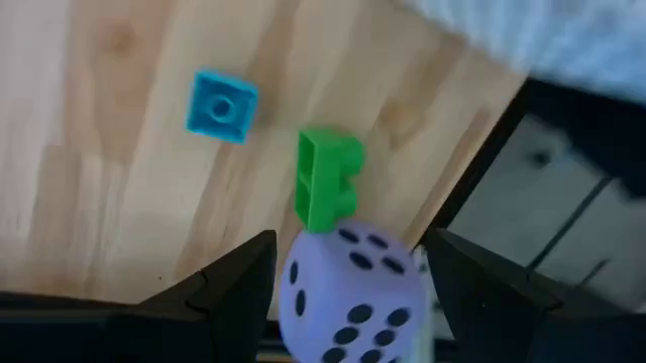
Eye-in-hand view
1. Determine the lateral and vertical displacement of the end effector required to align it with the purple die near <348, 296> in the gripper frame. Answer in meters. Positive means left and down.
[-0.003, +0.069]
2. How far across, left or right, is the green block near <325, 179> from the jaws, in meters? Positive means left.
+0.011
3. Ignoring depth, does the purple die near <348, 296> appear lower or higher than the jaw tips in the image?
Lower.
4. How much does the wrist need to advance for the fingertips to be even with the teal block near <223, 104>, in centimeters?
8.1
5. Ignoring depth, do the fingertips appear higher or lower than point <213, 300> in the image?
Higher.
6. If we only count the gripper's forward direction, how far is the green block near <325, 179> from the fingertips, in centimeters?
9.1
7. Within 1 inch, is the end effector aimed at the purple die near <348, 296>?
No.
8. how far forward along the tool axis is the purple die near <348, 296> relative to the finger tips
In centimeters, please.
5.7
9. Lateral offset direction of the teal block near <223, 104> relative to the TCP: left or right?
left
